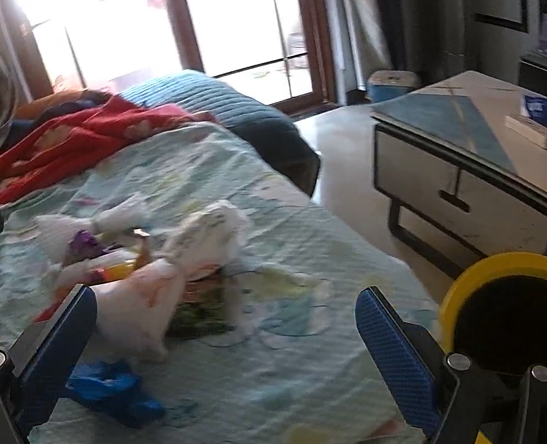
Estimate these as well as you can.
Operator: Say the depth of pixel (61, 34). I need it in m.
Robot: That's 1.232 m.
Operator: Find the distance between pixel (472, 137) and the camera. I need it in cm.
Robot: 74.2 cm, roughly.
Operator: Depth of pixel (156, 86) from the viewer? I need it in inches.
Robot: Roughly 50.8 in from the viewpoint.
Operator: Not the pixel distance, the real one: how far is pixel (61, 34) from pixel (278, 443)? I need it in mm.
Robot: Around 1821 mm, point to point.
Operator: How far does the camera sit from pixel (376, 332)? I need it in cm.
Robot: 10.3 cm from the camera.
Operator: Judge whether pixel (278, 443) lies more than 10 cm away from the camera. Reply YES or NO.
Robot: YES
